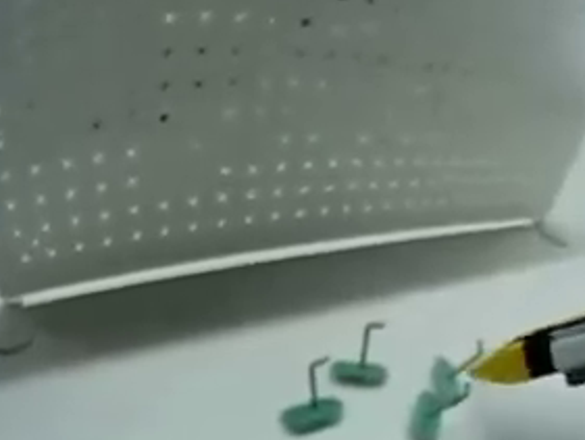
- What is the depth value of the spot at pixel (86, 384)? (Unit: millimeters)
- Approximately 295 mm
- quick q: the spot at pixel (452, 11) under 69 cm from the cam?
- Yep
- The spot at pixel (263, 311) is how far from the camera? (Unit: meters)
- Approximately 0.382 m
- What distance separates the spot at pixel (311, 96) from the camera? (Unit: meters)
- Approximately 0.365 m
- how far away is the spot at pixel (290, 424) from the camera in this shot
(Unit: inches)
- Approximately 11.1 in
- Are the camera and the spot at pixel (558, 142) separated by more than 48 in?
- Nope
